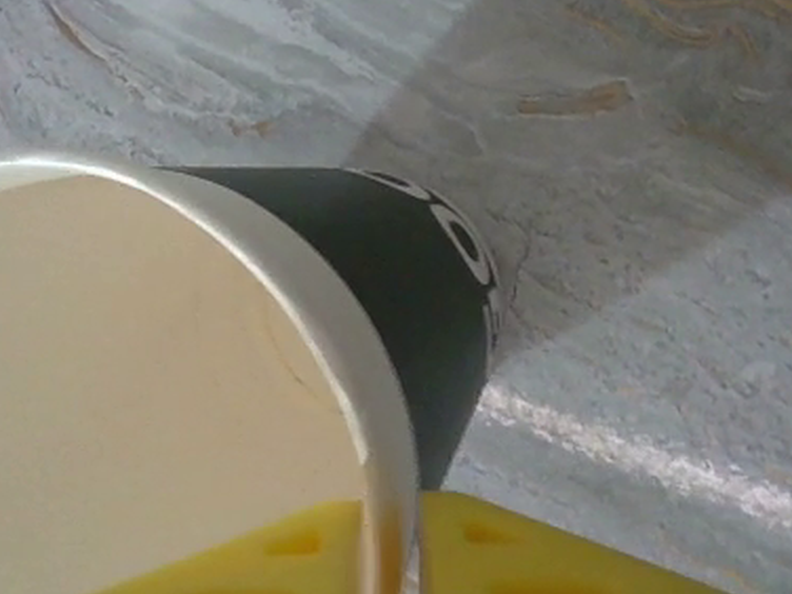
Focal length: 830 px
Operator: How far from the camera would you say the lidless paper cup at (110, 392) is?
1. 82 mm 2. 150 mm
Robot: 2. 150 mm
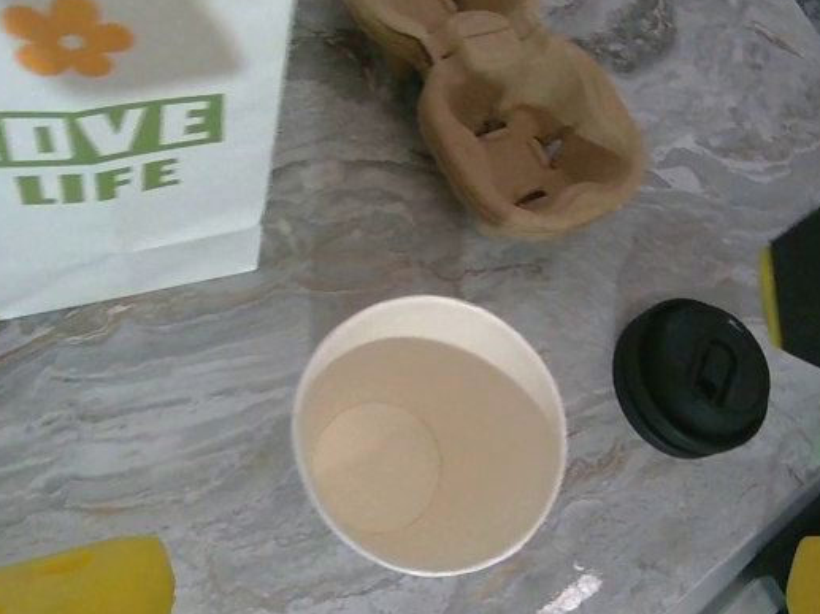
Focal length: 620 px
Operator: How far from the camera would you say the open paper cup at (429, 432) is?
1. 68 mm 2. 144 mm 3. 303 mm
Robot: 3. 303 mm
